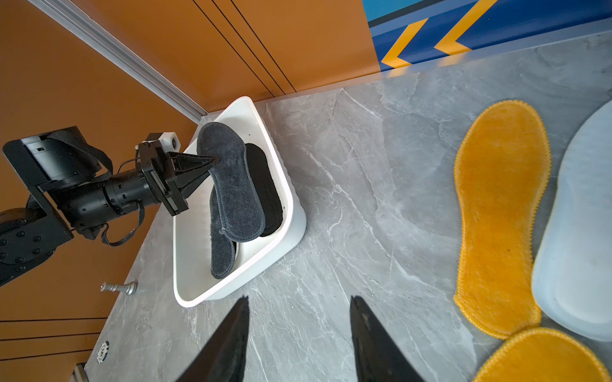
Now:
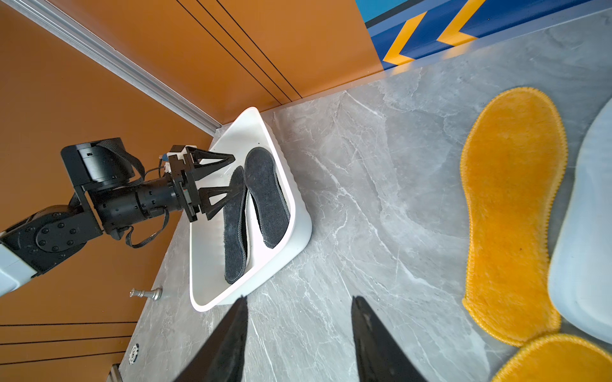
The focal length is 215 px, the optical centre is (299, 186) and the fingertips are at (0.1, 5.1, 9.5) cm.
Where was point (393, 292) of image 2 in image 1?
[387, 289]
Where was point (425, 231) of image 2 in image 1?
[419, 230]
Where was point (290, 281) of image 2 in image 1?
[282, 276]
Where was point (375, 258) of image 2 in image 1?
[369, 255]
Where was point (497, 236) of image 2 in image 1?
[487, 237]
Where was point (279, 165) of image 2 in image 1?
[272, 159]
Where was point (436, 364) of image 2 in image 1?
[427, 357]
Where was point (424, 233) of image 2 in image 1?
[418, 233]
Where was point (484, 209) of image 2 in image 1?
[475, 212]
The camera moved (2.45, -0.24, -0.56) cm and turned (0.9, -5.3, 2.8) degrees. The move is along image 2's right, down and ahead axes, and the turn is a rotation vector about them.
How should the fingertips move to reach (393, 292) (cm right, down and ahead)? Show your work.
Match in image 1: (387, 289)
Lens distortion: small
Corrected for the turn = (387, 289) rotated by (-0.9, 5.3, -2.8) degrees = (417, 293)
Parallax in x = 417 - 393 = 24 px
Pixels from centre = 417 - 299 = 118 px
Depth = (focal length * move right - pixels from centre * move ahead) / parallax = (215 * 2.45 - 118 * (-0.56)) / 24 = (526.75 - (-66.08)) / 24 = 592.83 / 24 = 24.7 cm
Right of the camera: about 10.8 cm
Down from the camera: about 11.4 cm
Offset = (right, down, depth) - fingertips = (10.8, 11.4, 24.7) - (0.1, 5.1, 9.5) = (10.7, 6.3, 15.2) cm
Between the fingers? no
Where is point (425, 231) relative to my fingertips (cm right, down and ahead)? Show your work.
Match in image 1: (419, 230)
Lens distortion: small
Corrected for the turn = (419, 230) rotated by (-0.9, 5.3, -2.8) degrees = (449, 229)
Parallax in x = 449 - 425 = 24 px
Pixels from centre = 449 - 299 = 150 px
Depth = (focal length * move right - pixels from centre * move ahead) / parallax = (215 * 2.45 - 150 * (-0.56)) / 24 = (526.75 - (-84)) / 24 = 610.75 / 24 = 25.4 cm
Right of the camera: about 14.9 cm
Down from the camera: about 4.9 cm
Offset = (right, down, depth) - fingertips = (14.9, 4.9, 25.4) - (0.1, 5.1, 9.5) = (14.8, -0.2, 15.9) cm
Between the fingers? no
